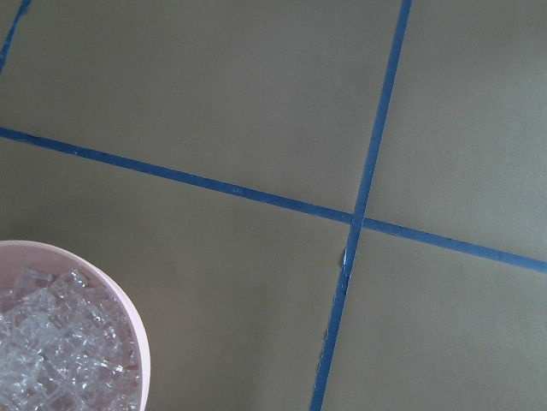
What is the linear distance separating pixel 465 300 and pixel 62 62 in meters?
0.470

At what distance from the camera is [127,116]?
0.406 m

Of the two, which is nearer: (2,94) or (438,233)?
(438,233)

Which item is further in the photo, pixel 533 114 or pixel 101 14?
pixel 101 14

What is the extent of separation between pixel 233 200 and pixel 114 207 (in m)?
0.117

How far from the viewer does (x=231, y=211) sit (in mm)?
387

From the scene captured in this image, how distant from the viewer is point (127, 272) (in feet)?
1.239

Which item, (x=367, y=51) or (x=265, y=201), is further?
(x=367, y=51)

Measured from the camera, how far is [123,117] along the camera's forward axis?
15.96 inches

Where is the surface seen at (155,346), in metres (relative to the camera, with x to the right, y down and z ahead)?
(-0.109, 0.131, 0.365)

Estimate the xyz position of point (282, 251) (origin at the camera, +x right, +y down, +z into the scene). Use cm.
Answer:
(0.8, 4.5, 38.0)

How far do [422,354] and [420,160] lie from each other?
0.602 ft

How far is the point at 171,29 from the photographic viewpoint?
1.386 feet

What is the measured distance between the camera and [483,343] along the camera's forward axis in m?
0.363

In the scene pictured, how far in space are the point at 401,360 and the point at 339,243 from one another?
11.9 centimetres

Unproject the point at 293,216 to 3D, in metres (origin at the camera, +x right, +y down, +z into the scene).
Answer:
(0.019, 0.012, 0.385)

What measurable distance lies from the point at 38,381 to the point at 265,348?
18.6cm

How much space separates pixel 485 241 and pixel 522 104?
5.81 inches

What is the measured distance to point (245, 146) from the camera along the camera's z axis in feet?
1.307

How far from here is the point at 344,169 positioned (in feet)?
1.289

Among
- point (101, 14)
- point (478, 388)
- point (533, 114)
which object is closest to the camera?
point (478, 388)

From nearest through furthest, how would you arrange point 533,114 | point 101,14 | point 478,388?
1. point 478,388
2. point 533,114
3. point 101,14

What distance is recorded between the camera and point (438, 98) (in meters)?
0.405
